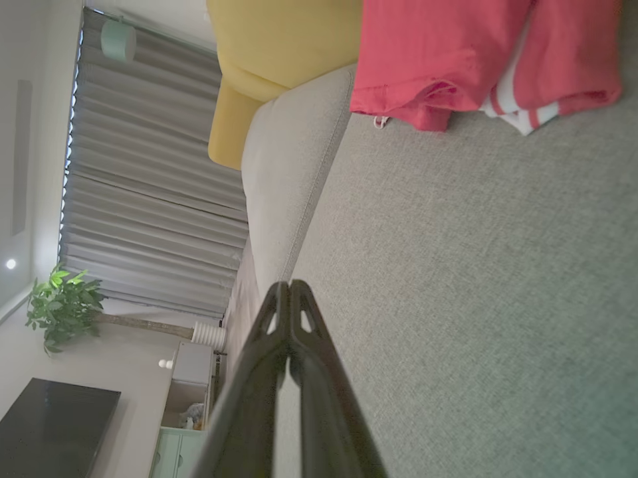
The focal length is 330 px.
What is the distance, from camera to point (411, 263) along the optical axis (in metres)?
0.20

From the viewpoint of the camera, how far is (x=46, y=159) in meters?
3.12

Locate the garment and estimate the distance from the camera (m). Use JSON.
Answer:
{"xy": [458, 59], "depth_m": 0.153}

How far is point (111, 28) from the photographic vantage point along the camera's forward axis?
8.269ft

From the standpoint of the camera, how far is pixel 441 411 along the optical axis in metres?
0.15

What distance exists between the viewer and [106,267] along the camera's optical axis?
3647 millimetres

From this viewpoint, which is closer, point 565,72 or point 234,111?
point 565,72

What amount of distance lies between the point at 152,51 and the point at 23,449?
11.381ft

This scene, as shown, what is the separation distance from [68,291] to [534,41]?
3.77 m

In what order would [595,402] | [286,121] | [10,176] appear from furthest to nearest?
[10,176] > [286,121] > [595,402]

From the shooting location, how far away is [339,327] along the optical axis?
25.2 cm

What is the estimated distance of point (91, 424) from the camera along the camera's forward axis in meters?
2.18

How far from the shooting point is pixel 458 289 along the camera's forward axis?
0.539 feet

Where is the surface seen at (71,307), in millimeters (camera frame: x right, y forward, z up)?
(-2393, 2883, -658)

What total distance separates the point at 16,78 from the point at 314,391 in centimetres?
384.0

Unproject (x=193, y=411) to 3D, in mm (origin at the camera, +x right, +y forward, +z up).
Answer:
(-1053, 2562, -1456)

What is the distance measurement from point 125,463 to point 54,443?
51.1 centimetres

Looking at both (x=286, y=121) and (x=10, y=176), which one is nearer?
(x=286, y=121)
